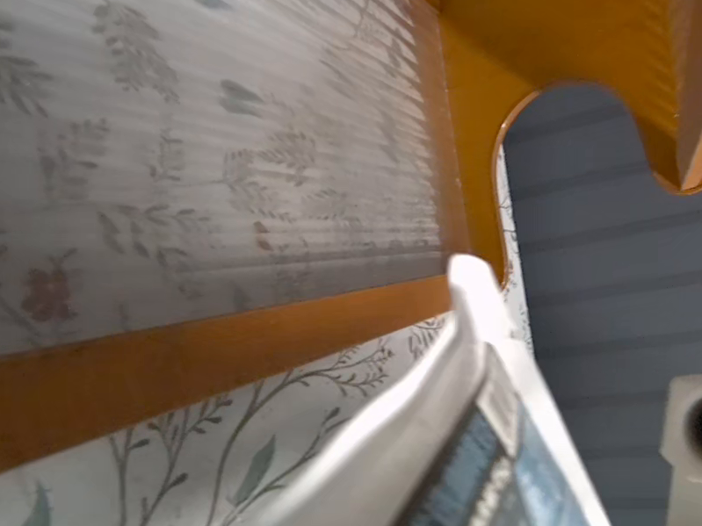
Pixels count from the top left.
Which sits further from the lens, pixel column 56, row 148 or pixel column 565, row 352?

pixel column 565, row 352

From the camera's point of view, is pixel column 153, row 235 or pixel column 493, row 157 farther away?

pixel column 493, row 157

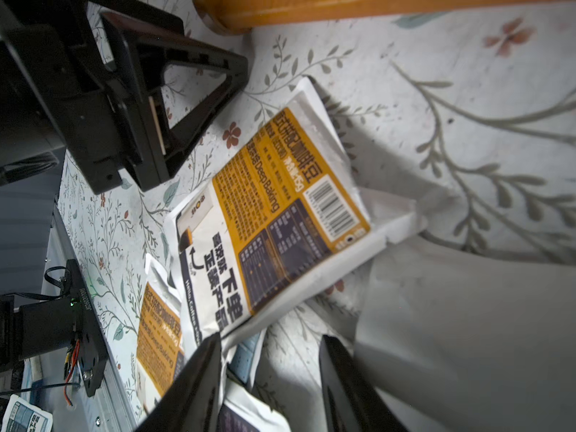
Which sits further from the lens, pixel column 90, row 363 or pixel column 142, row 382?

pixel column 90, row 363

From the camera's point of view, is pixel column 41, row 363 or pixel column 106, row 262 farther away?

pixel column 41, row 363

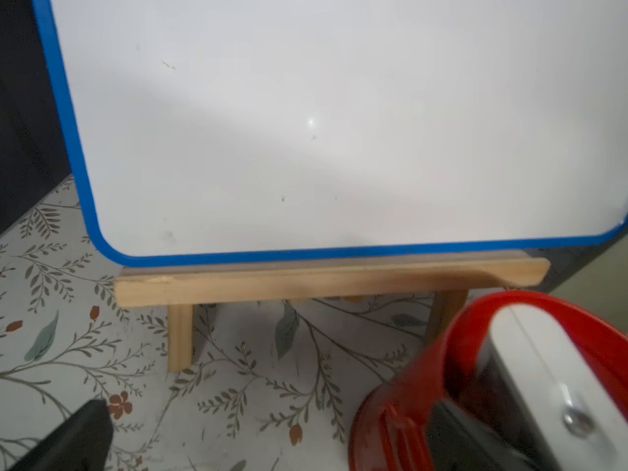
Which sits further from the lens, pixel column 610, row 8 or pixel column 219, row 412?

pixel column 219, row 412

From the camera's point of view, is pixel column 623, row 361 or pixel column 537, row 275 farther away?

pixel column 537, row 275

